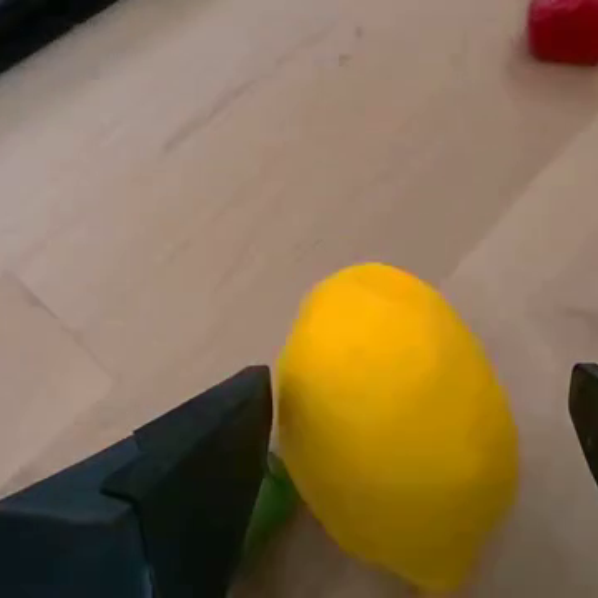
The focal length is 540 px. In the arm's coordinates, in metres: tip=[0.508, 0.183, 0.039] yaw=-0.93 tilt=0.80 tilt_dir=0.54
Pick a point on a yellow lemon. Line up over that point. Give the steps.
Yellow lemon: at (397, 422)
Where the gripper would land: (419, 399)
Error right in the image ≈ -0.007 m
Error up in the image ≈ -0.007 m
Image right, in the arm's axes = (cos(yaw), sin(yaw)) = (cos(-0.93), sin(-0.93)) = (0.598, -0.802)
Image up, in the arm's axes = (-sin(yaw), cos(yaw)) = (0.802, 0.598)
Move = error right × image right + error up × image up = -0.007 × (0.598, -0.802) + (-0.007) × (0.802, 0.598) = (-0.010, 0.001) m
New position = tip + move = (0.508, 0.183) + (-0.010, 0.001) = (0.498, 0.184) m
Distance to move = √((-0.010)² + 0.001²) = 0.010 m
Lined up before moving (within 0.02 m)? 0.010 < 0.02, so yes
